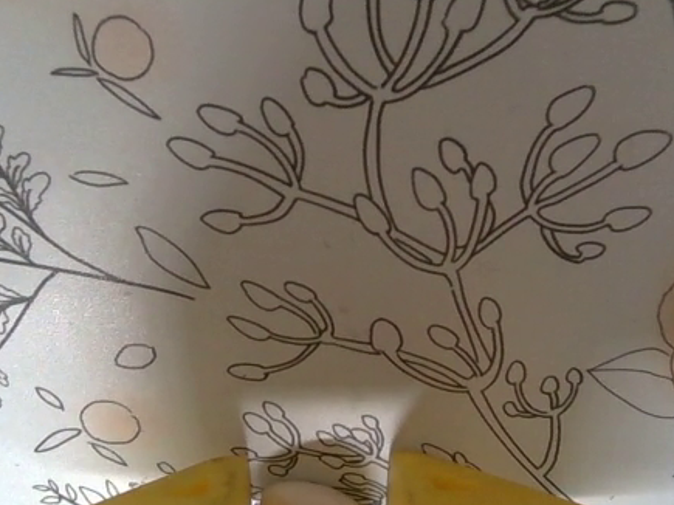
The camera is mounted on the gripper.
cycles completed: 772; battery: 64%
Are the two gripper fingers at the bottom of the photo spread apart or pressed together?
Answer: The two fingers are spread apart, with a gap between them.
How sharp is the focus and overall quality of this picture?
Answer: Slightly soft and grainy
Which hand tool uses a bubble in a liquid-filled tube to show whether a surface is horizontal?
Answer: A spirit level
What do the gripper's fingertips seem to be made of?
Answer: Yellow plastic or rubber, by the look of it
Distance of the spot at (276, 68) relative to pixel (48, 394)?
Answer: 2 inches
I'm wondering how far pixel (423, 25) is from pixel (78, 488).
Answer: 3 inches
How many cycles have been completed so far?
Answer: 772 cycles have been completed.
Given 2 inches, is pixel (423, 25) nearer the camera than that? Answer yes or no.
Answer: No
